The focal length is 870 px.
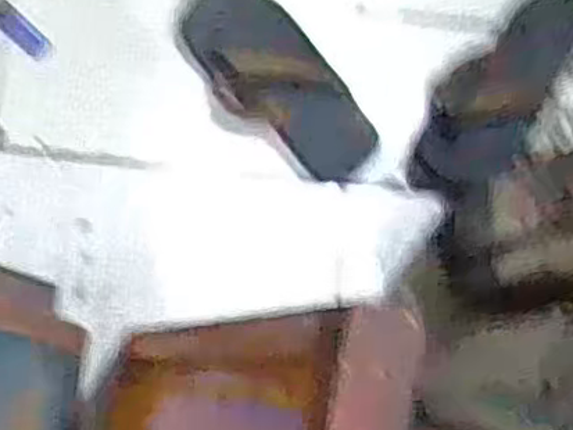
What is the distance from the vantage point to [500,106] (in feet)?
3.611

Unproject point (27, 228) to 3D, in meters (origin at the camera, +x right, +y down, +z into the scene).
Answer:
(-0.287, 0.013, 0.938)

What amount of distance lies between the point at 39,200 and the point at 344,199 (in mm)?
345

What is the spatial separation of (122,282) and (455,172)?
0.395 metres

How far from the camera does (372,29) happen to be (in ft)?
3.519

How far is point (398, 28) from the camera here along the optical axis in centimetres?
108.0

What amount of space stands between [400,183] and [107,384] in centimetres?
40.0

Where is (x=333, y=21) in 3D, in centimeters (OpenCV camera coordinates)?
(4.4, -21.5, 106.7)

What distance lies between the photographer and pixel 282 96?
102.2cm

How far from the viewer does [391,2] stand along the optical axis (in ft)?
3.570

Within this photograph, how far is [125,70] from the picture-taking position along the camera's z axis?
1.004 meters

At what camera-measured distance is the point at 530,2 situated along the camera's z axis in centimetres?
110.0

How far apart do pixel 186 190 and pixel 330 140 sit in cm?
16.9

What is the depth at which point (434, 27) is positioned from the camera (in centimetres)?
109.4

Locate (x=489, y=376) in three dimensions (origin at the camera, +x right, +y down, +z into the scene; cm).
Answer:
(17.7, 14.9, 82.8)

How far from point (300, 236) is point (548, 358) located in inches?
14.08

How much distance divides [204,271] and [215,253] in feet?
0.084

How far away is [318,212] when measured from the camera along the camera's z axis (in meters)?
1.035
